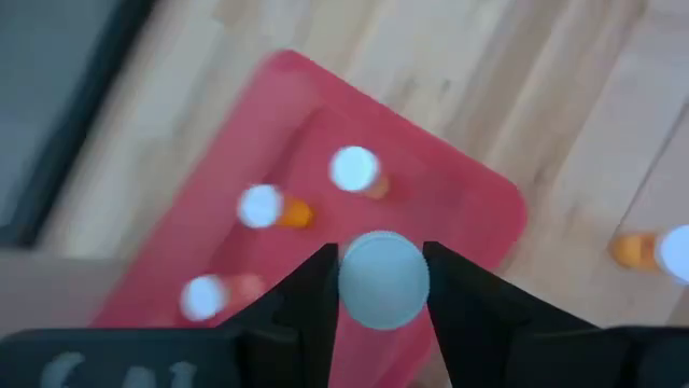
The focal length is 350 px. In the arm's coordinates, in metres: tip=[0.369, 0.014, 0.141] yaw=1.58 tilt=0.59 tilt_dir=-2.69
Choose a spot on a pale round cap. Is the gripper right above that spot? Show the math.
Pale round cap: at (383, 277)
Where the gripper would land: (379, 258)
Error right in the image ≈ 0.004 m
Error up in the image ≈ -0.005 m
Image right, in the arm's axes = (cos(yaw), sin(yaw)) = (cos(1.58), sin(1.58)) = (-0.009, 1.000)
Image up, in the arm's axes = (-sin(yaw), cos(yaw)) = (-1.000, -0.009)
Move = error right · image right + error up · image up = 0.004 · (-0.009, 1.000) + (-0.005) · (-1.000, -0.009) = (0.005, 0.004) m
Target = tip + move = (0.369, 0.014) + (0.005, 0.004) = (0.374, 0.018) m
Length of the move = √(0.005² + 0.004²) = 0.006 m
Lined up (within 0.02 m)? 0.006 < 0.02, so yes
